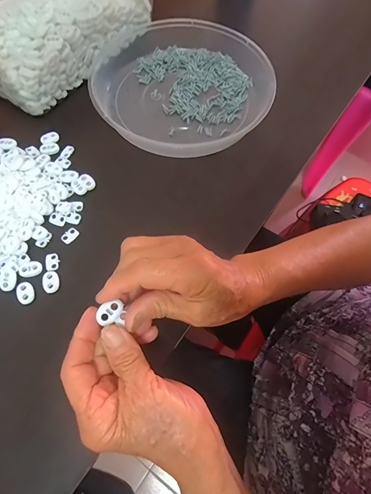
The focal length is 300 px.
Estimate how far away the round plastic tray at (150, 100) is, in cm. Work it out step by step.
Edges: (87, 88), (275, 88)
Actual size ≈ 25.4 cm
Size in the image = 275 - 87 = 188 px
Distance = focal length * actual size / size in the image = 300 * 25.4 / 188 = 40.5 cm
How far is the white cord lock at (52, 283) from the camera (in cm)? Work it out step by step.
Edges: (51, 271), (51, 293)
Actual size ≈ 2.3 cm
Size in the image = 293 - 271 = 22 px
Distance = focal length * actual size / size in the image = 300 * 2.3 / 22 = 31.4 cm
